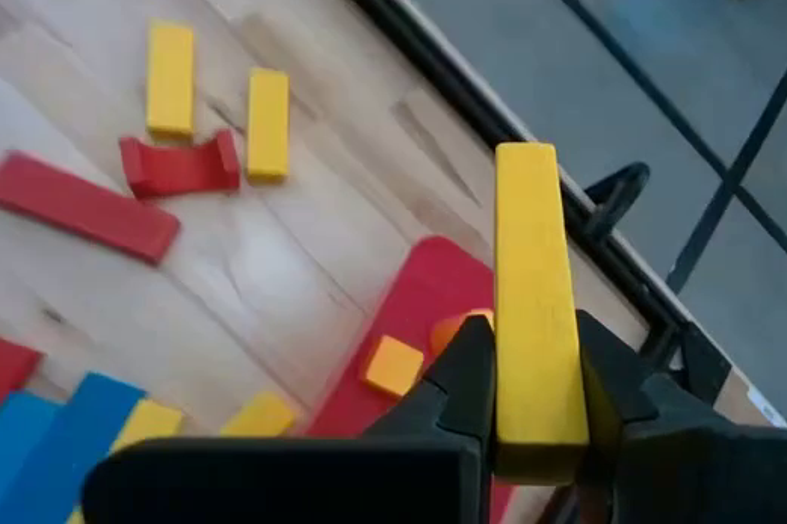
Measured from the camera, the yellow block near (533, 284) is 9 centimetres away.
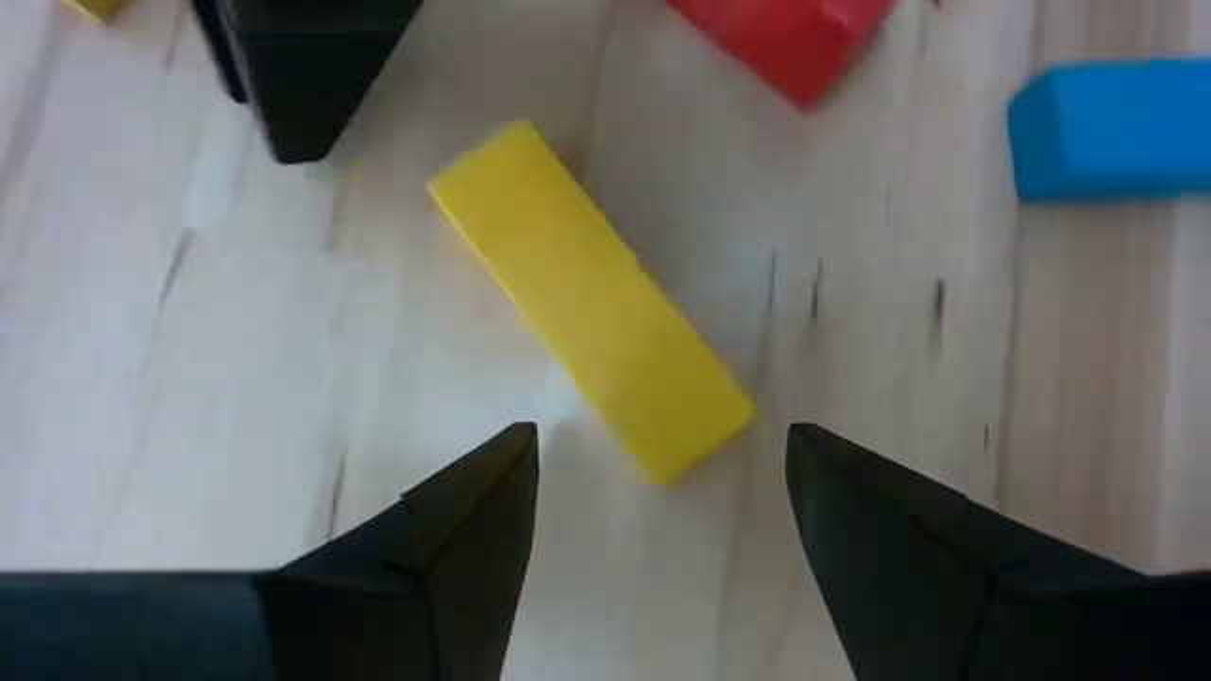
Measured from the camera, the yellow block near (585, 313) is 12 centimetres away.
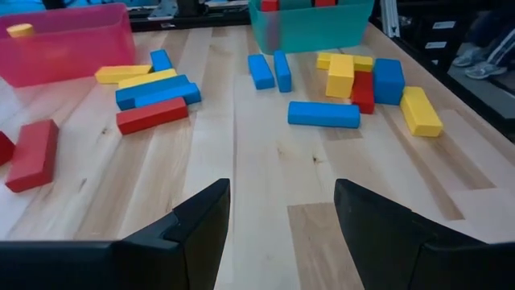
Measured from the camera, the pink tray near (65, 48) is 36 centimetres away.
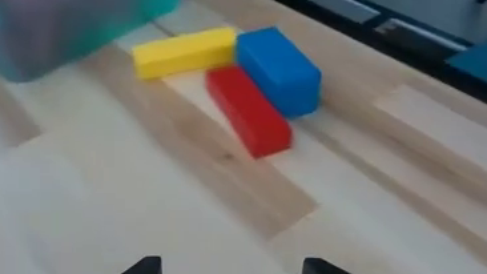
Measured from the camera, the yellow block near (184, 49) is 31 centimetres away.
